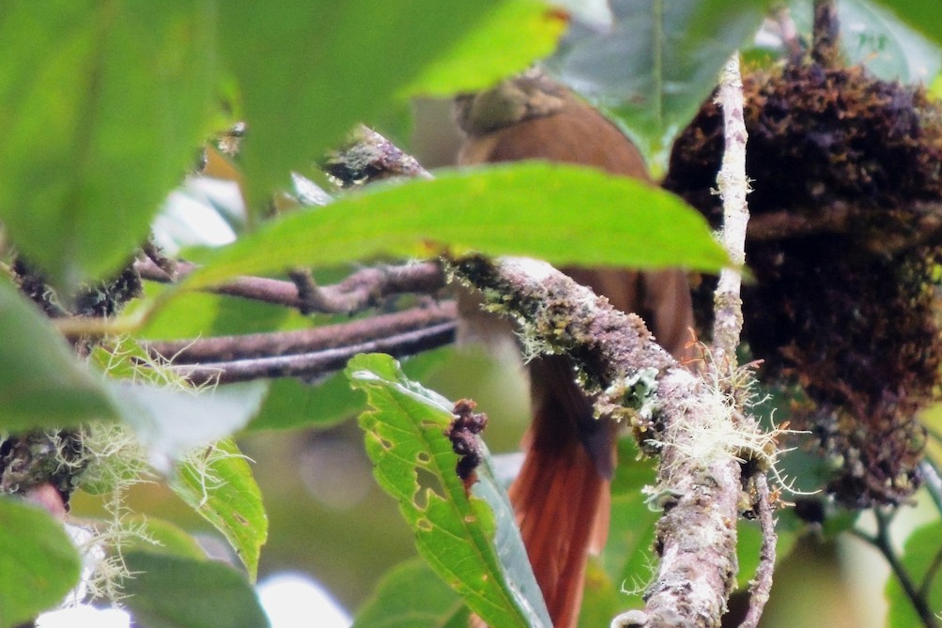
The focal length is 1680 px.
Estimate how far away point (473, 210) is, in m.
0.283
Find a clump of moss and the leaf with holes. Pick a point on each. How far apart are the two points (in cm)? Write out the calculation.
Clump of moss: at (842, 278), depth ~ 65.2 cm
Leaf with holes: at (454, 510), depth ~ 45.1 cm
Offset in the image plane ~ 15.4 cm
Depth offset = 65.2 - 45.1 = 20.1 cm
Straight-line distance = sqrt(offset in the image plane**2 + depth offset**2) = sqrt(15.4**2 + 20.1**2) = 25.3 cm
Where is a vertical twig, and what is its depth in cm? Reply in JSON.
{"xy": [734, 314], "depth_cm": 45.5}
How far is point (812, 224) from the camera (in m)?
0.640
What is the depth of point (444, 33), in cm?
25.7
